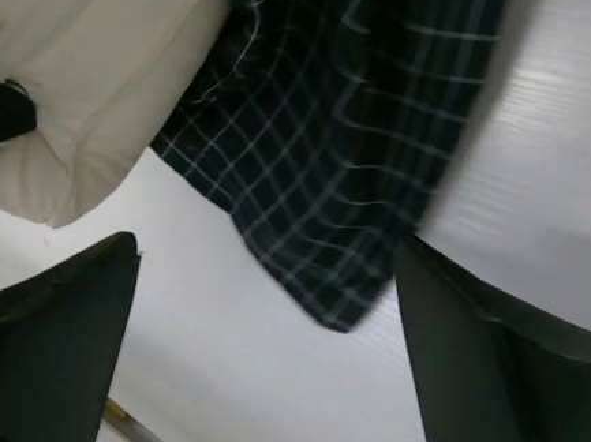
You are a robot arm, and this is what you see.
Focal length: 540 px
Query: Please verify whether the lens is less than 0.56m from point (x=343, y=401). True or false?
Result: True.
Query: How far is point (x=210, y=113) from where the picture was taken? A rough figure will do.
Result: Roughly 27cm.
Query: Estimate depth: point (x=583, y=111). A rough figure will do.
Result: It's 21cm away.
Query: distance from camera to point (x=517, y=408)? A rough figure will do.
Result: That's 7cm.
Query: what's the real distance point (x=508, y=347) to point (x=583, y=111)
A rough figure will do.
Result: Roughly 17cm.
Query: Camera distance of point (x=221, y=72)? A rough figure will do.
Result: Depth: 24cm.
